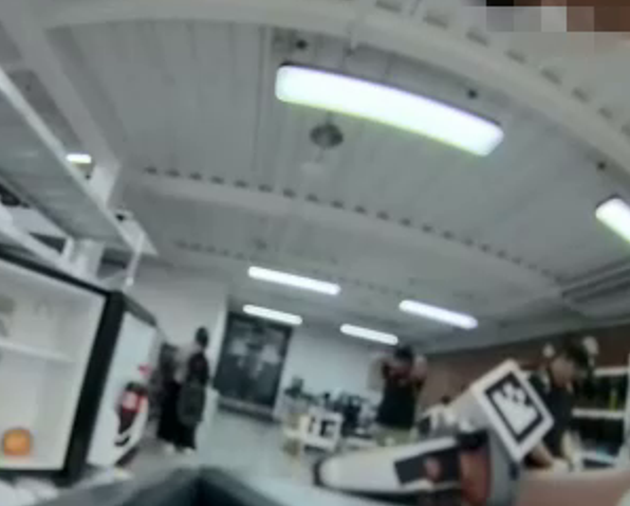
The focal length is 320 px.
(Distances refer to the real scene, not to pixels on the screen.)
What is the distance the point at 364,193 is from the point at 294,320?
109.07 inches

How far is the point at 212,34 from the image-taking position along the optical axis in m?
1.682

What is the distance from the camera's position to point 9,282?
0.531 metres

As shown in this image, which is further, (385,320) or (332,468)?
(385,320)

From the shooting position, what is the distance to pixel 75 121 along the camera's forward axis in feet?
6.156

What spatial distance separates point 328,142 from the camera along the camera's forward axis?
6.375ft

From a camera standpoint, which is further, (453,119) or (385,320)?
(385,320)

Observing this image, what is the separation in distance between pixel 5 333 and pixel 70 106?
1.996 m

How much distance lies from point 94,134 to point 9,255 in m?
2.192

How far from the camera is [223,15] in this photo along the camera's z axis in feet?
4.540

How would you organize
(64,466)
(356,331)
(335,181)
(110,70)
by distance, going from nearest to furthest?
1. (64,466)
2. (110,70)
3. (335,181)
4. (356,331)

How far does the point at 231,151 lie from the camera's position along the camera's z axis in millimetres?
2719

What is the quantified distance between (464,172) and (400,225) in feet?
3.352

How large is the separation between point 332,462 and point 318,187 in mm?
3022

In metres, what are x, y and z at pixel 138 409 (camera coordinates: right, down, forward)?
(-0.457, 0.425, 0.697)

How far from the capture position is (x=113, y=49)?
1673 millimetres

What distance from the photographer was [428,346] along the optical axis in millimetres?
6140

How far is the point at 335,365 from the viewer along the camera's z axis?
5.375m

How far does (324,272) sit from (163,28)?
385.0cm

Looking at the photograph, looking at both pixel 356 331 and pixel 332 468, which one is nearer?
pixel 332 468

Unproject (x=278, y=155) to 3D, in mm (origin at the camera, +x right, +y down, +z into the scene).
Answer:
(-284, -830, 2748)

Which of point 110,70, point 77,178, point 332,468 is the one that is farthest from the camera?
point 110,70

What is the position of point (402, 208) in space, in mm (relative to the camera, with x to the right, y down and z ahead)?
(854, -433, 3298)
